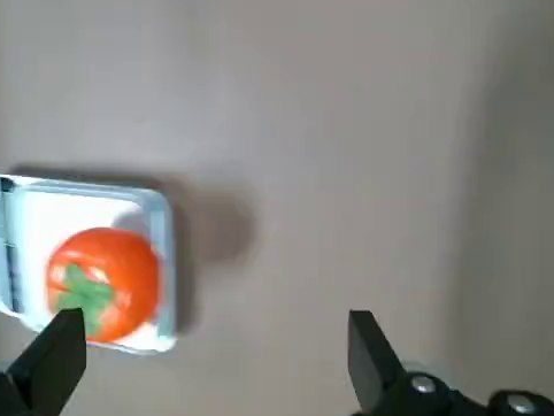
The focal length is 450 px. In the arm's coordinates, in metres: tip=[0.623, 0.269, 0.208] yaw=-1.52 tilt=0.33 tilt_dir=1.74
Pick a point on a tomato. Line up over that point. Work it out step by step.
Tomato: pixel (102, 271)
Spot straight below the gripper: (317, 191)
Error right in the image ≈ -0.126 m
Error up in the image ≈ -0.043 m
Image right, in the arm's axes = (cos(yaw), sin(yaw)) = (cos(-1.52), sin(-1.52)) = (0.051, -0.999)
Image up, in the arm's axes = (-sin(yaw), cos(yaw)) = (0.999, 0.051)
Move = error right × image right + error up × image up = -0.126 × (0.051, -0.999) + (-0.043) × (0.999, 0.051) = (-0.049, 0.124) m
Target = tip + move = (0.623, 0.269) + (-0.049, 0.124) = (0.574, 0.393) m
Distance to move = √((-0.049)² + 0.124²) = 0.133 m
Lined up before the move (within 0.02 m)? 0.133 ≥ 0.02, so no
